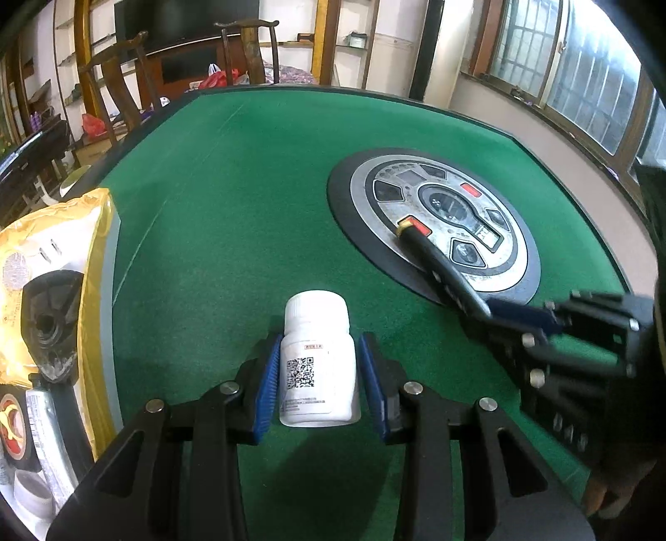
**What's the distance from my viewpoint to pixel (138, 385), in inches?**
about 4.2in

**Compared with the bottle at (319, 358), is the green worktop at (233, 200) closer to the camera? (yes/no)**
no

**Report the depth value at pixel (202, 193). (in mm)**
about 199mm

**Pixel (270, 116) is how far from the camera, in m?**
about 0.312m

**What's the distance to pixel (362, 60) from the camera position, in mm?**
about 1377mm

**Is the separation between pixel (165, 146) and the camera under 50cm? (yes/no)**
yes

